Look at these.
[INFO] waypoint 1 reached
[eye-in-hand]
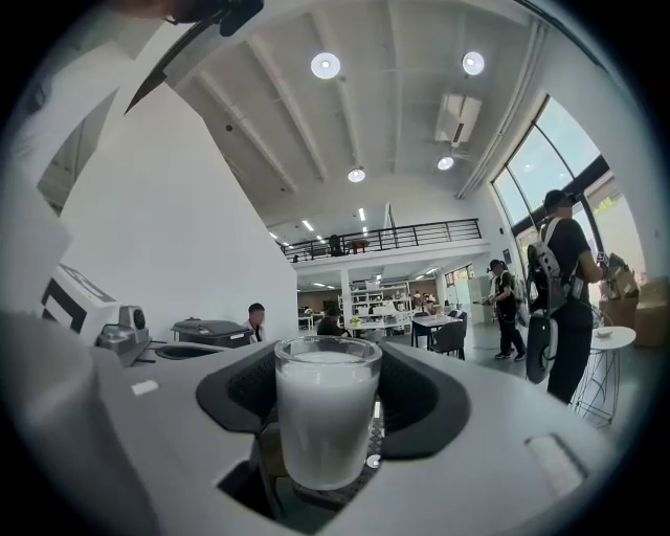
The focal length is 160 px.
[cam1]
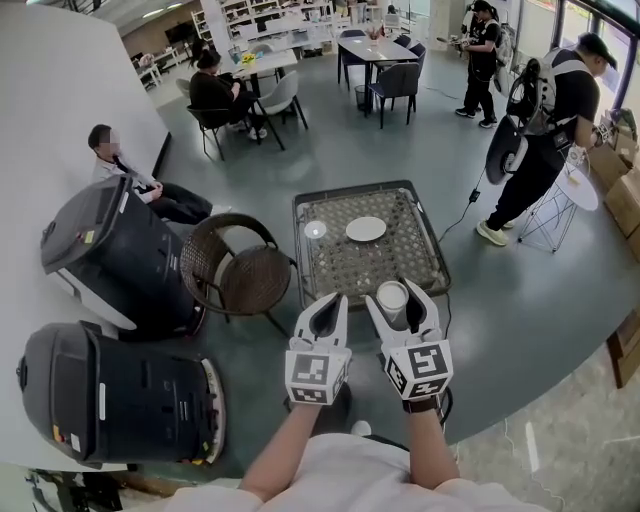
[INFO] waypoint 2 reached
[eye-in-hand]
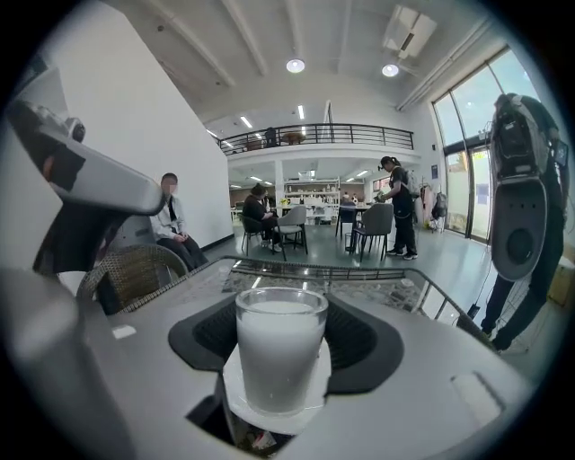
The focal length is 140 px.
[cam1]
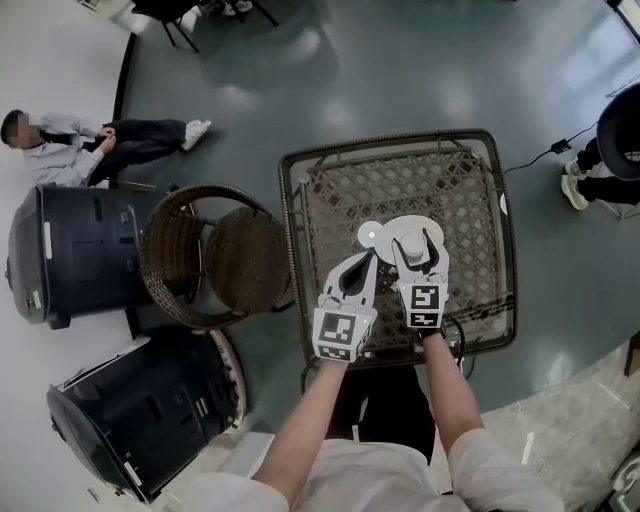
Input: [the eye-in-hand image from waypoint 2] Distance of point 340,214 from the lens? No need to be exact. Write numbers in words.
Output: Nine feet.
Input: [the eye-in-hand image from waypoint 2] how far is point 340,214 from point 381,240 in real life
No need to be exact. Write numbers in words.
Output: Four feet.
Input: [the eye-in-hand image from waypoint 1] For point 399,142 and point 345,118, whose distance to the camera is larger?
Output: Point 399,142.
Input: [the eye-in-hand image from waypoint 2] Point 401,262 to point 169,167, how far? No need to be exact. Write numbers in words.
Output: Eleven feet.
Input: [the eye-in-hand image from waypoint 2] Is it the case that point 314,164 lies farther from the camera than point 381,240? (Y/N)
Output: Y.
